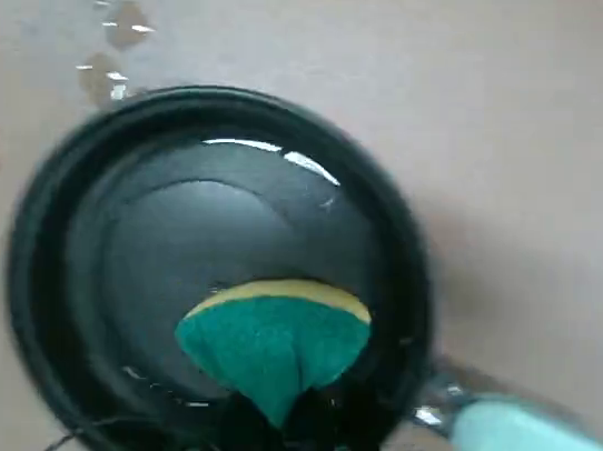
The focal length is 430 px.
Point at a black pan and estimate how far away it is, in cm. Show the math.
Position in the image: (190, 193)
Endpoints: (8, 284), (422, 252)
Span in pixels = √((422 - 8)² + (284 - 252)²) = 415 px
Real span ≈ 16.0 cm
Depth = focal length · real span / span in pixels = 430 · 16.0 / 415 = 16.6 cm
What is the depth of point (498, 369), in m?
0.181
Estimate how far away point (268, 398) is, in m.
0.129
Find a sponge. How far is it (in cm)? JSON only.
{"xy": [275, 339], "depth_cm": 13.4}
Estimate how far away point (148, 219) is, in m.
0.180
